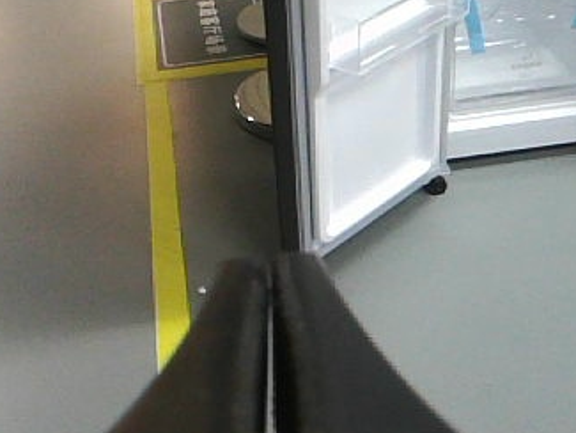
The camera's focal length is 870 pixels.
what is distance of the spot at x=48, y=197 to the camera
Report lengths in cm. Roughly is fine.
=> Its depth is about 171 centimeters.
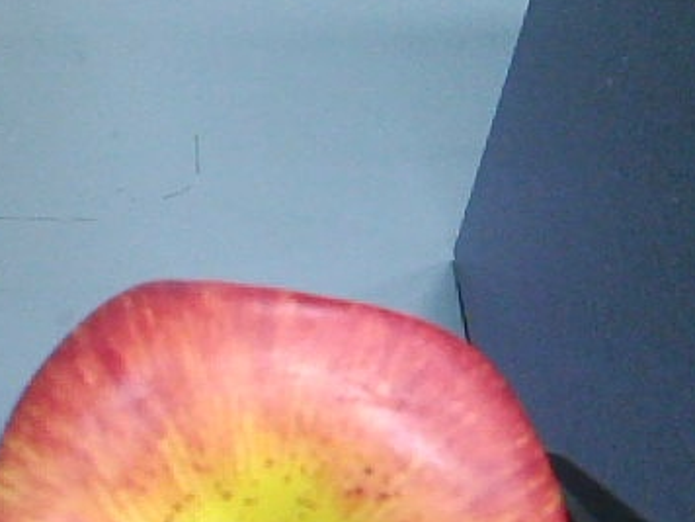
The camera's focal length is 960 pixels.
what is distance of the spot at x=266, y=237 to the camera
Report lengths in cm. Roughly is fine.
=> Its depth is about 143 centimeters.
